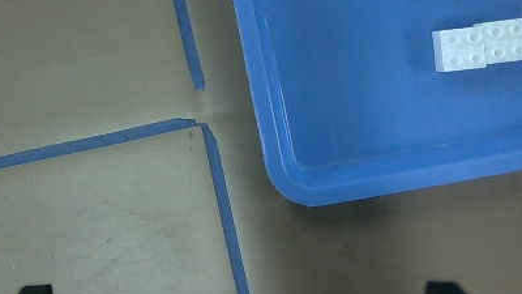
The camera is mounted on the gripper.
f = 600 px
Any idea how wide the block at (460,47) is? Tell me briefly. -> The width across the block at (460,47) works out to 0.036 m.
